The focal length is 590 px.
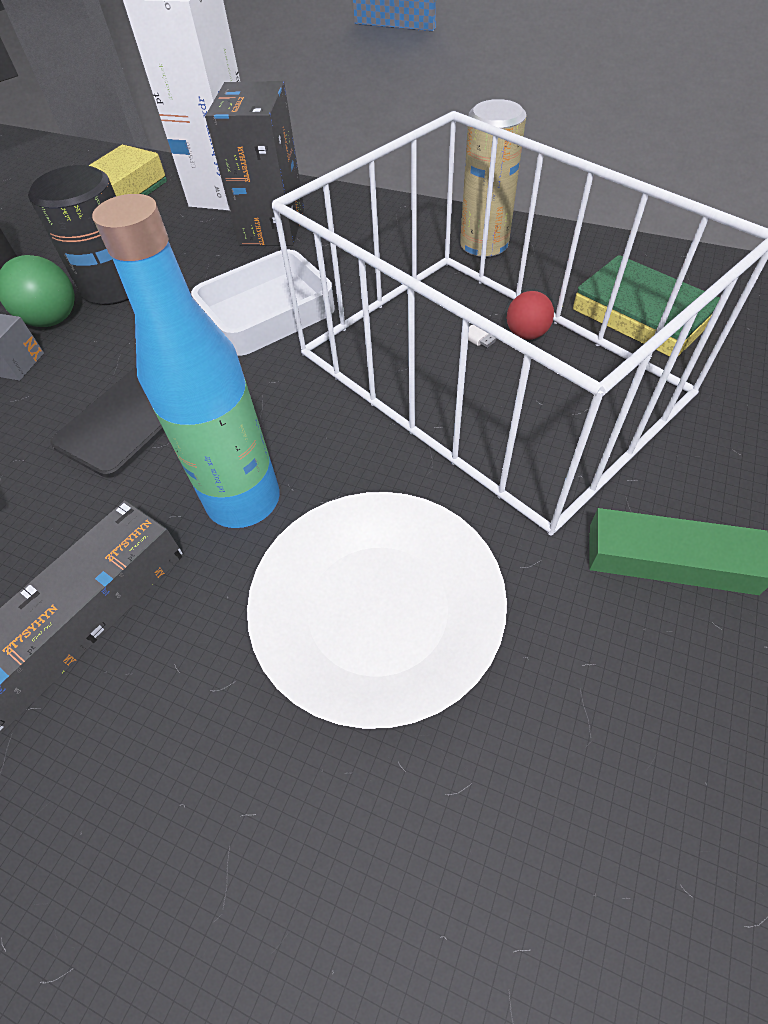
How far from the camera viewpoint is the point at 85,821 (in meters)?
0.341

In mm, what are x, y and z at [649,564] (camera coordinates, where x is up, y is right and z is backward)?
(-35, 179, -398)

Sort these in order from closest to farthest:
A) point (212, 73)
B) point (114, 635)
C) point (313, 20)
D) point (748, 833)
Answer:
point (748, 833) → point (114, 635) → point (212, 73) → point (313, 20)

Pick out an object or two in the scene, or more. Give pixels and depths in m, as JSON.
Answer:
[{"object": "block", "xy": [679, 551], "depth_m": 0.398}, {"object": "sponge", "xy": [640, 302], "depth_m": 0.546}]

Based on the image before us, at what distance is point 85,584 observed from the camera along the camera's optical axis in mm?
387

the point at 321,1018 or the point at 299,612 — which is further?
the point at 299,612

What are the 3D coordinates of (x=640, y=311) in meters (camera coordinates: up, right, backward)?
(0.183, 0.234, -0.538)

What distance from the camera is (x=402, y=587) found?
414mm

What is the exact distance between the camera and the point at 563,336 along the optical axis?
0.562m

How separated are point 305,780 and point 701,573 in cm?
28.8

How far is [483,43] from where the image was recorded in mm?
2590

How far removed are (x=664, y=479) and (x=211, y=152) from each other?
0.599 meters

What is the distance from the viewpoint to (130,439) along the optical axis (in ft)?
1.641

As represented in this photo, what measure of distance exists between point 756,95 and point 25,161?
2543 mm

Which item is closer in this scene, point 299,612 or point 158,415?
point 158,415

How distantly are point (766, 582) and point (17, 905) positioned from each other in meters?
0.485

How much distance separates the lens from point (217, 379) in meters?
0.344

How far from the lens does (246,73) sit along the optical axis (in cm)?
251.8
